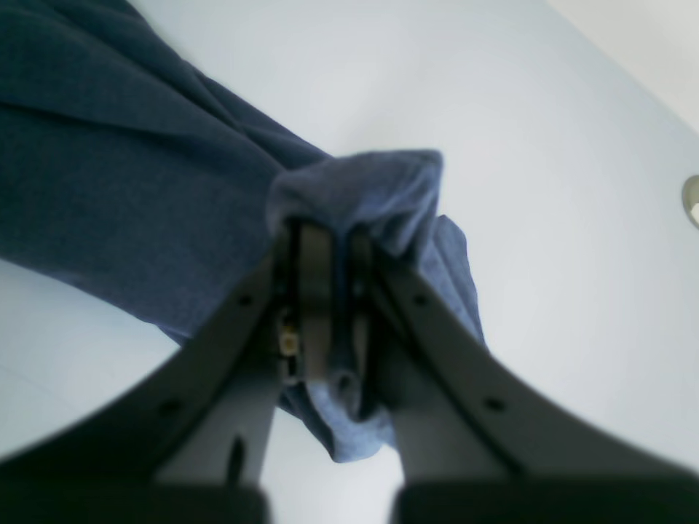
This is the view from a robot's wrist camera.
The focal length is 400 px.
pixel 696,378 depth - 40.0 centimetres
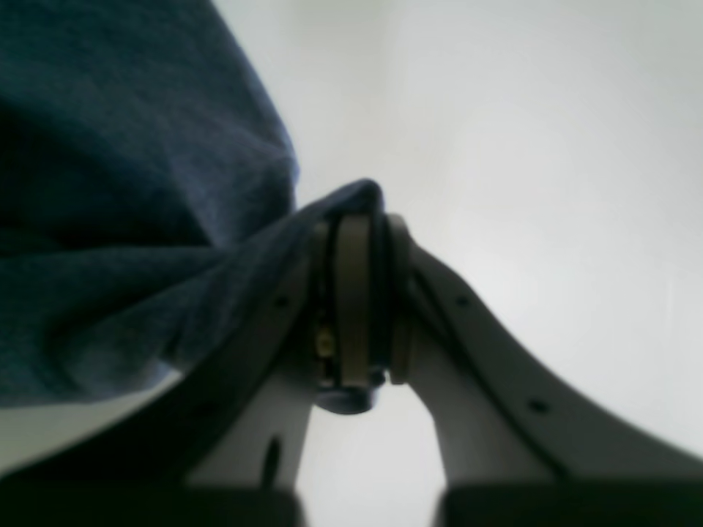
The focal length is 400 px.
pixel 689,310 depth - 20.3 centimetres
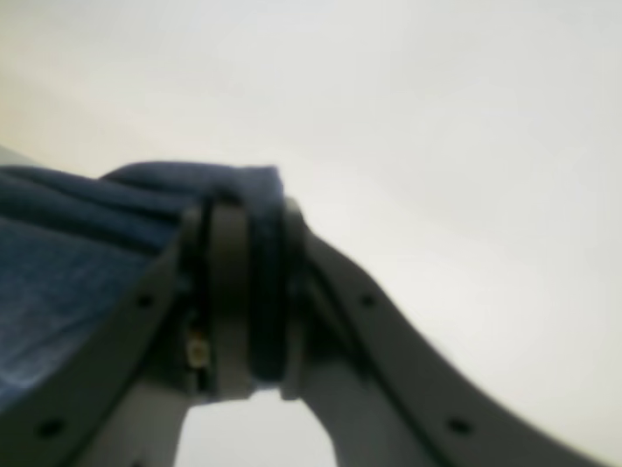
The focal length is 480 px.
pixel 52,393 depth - 6.1 centimetres
